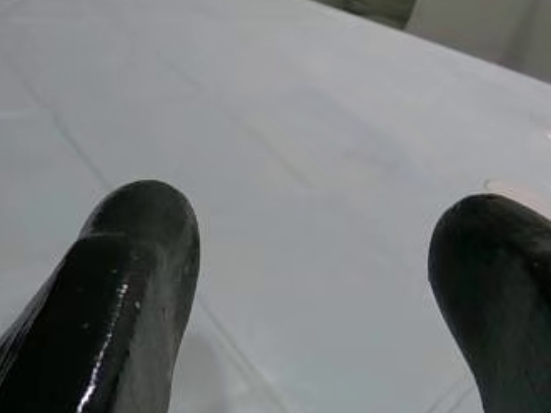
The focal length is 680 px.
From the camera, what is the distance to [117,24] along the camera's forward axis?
0.480 m

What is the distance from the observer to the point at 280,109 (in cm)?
44.6

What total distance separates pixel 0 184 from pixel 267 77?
0.260 meters

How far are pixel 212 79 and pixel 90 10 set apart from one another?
11.5 centimetres

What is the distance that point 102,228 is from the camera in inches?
3.45

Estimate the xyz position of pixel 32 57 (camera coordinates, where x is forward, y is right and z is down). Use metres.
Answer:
(0.382, -0.139, -0.085)

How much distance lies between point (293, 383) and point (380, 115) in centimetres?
31.1

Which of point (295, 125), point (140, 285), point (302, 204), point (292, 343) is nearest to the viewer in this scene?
point (140, 285)

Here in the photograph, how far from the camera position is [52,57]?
39.1cm

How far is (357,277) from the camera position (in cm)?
30.0

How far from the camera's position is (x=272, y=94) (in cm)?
46.7

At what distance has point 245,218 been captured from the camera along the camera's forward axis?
0.310 m

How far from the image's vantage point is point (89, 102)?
1.171ft

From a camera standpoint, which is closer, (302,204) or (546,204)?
(302,204)

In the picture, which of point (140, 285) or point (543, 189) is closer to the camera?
point (140, 285)

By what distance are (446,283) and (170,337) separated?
42 millimetres

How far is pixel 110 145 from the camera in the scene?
32.6 cm

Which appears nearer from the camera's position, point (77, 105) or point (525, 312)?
point (525, 312)

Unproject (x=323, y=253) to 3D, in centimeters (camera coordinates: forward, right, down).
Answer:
(30.7, 2.2, 2.1)

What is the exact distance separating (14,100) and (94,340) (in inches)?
11.64

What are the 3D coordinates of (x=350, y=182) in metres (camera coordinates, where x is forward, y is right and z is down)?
(0.384, 0.043, -0.014)

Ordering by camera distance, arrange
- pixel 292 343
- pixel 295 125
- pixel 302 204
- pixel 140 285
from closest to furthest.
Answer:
pixel 140 285 < pixel 292 343 < pixel 302 204 < pixel 295 125

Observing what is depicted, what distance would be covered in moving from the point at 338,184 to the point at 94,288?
0.312m
